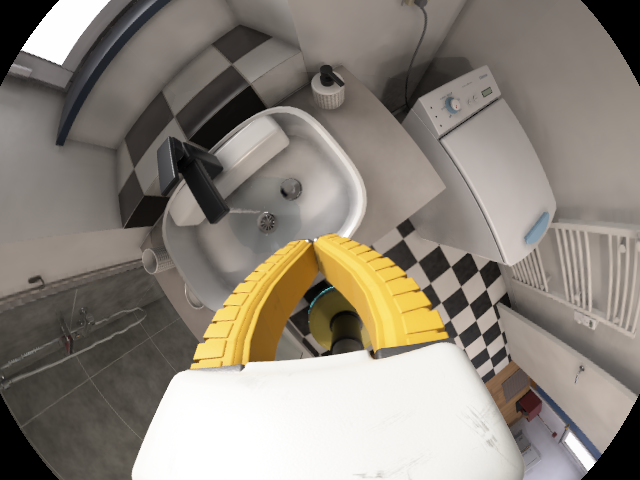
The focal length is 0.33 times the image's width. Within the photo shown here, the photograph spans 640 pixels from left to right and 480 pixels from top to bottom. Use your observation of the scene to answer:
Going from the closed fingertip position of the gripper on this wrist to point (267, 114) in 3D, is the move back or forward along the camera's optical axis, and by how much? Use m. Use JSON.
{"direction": "forward", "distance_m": 0.215}

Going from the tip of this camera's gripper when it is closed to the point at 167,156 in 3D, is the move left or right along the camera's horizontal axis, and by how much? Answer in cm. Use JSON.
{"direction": "left", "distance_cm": 21.9}

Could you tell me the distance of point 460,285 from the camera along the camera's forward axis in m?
1.362

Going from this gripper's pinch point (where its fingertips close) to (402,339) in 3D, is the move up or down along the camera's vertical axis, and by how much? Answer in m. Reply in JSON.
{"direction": "down", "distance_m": 0.020}

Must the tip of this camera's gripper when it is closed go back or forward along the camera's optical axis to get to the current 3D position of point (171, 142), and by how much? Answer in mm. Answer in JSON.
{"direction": "forward", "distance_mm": 83}

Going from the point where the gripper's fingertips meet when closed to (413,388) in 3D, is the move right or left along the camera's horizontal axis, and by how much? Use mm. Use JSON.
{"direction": "right", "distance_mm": 22}

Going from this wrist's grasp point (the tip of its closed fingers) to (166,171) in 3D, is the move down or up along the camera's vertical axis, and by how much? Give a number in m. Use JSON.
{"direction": "up", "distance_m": 0.105}

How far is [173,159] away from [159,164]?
0.121ft

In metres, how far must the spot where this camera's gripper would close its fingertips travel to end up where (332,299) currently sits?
1.064

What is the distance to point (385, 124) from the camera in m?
0.490

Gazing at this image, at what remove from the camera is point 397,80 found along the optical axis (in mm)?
771

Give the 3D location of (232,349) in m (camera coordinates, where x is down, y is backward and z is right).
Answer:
(0.040, -0.067, -0.032)

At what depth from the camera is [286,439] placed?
0.028 m

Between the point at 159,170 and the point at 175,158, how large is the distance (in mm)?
32

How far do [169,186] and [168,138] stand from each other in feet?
0.344

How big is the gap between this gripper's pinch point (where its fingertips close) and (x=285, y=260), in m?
0.040

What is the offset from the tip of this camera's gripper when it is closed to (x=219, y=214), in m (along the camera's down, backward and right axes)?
(-0.050, -0.135, -0.152)

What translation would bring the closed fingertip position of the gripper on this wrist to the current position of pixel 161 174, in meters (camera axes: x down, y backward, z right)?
(-0.104, -0.066, -0.221)

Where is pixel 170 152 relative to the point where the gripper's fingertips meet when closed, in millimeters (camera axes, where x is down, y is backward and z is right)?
(-138, -71, -214)

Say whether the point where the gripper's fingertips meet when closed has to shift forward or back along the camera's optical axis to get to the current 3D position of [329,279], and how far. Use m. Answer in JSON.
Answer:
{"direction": "back", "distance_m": 0.021}
